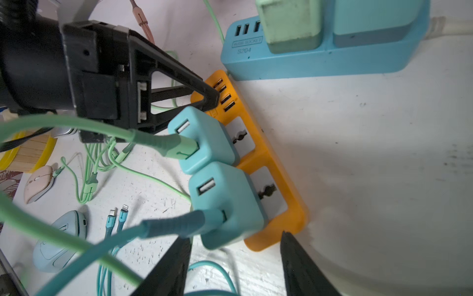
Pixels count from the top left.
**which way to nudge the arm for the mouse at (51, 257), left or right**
left

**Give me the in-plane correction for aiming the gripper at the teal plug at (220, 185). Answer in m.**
left 0.009 meters, then up 0.027 meters

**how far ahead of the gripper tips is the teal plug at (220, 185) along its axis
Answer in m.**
0.013 meters

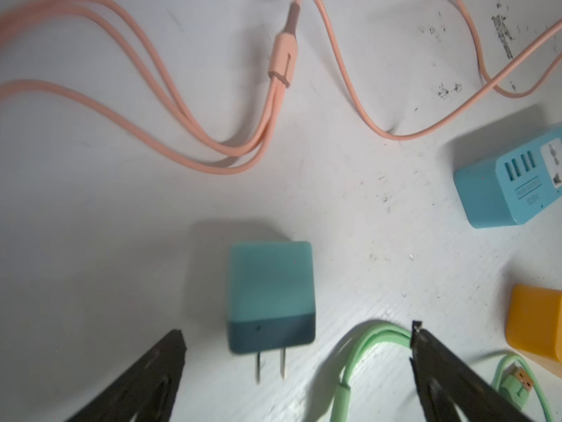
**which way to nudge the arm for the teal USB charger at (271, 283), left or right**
left

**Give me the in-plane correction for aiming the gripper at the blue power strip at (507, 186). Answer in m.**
right 0.153 meters, then up 0.022 meters

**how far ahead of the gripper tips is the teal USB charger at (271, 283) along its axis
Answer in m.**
0.022 meters

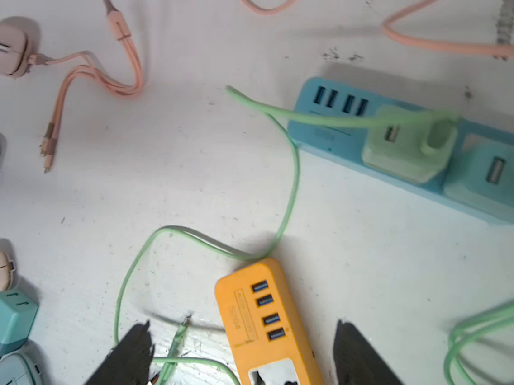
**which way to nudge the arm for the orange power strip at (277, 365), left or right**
right

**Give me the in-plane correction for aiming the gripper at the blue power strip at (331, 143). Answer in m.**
right 0.062 meters, then up 0.003 meters

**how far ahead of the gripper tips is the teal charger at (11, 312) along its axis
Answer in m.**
0.148 meters

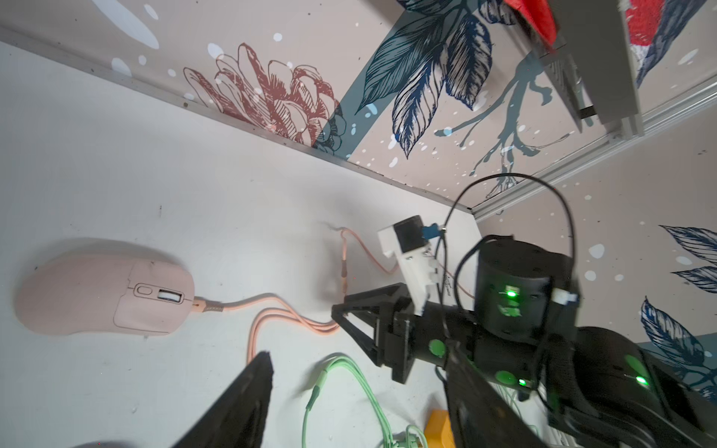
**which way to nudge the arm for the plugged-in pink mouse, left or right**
left

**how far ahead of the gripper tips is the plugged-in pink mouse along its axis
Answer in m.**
0.082 meters

